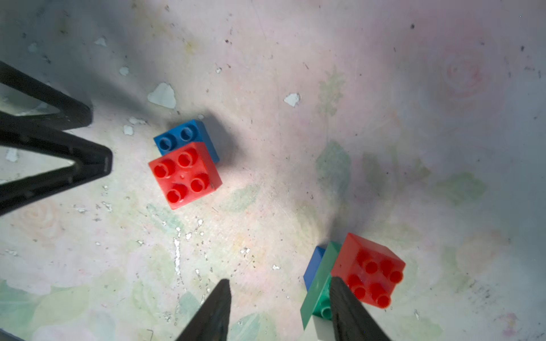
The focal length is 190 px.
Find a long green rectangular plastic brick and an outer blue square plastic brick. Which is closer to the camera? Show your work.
Long green rectangular plastic brick: at (315, 306), depth ≈ 14.1 cm
Outer blue square plastic brick: at (310, 274), depth ≈ 16.8 cm
Comparison: 14.1 < 16.8
Closer to the camera: long green rectangular plastic brick
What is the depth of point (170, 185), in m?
0.12
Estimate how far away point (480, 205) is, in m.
0.18
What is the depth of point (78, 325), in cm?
17.6
